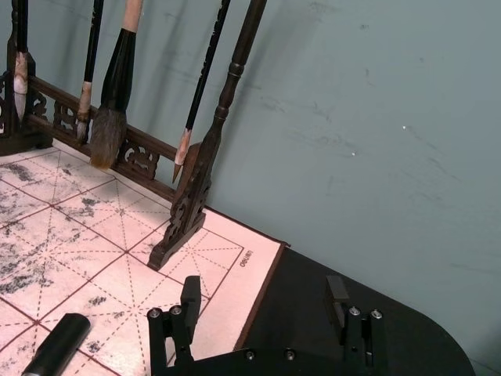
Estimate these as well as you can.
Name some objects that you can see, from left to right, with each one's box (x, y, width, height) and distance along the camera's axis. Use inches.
1. wooden brush stand: [0, 0, 266, 270], 17.6 in
2. white calligraphy practice mat: [0, 141, 282, 235], 12.2 in
3. calligraphy brush: [13, 0, 15, 124], 13.1 in
4. calligraphy brush: [77, 0, 27, 143], 12.6 in
5. calligraphy brush: [89, 0, 53, 169], 11.8 in

